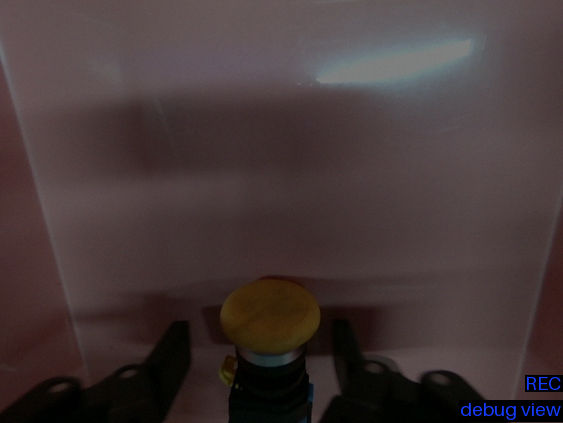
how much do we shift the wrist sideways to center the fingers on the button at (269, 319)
0.005 meters right
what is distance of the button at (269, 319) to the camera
0.133 meters
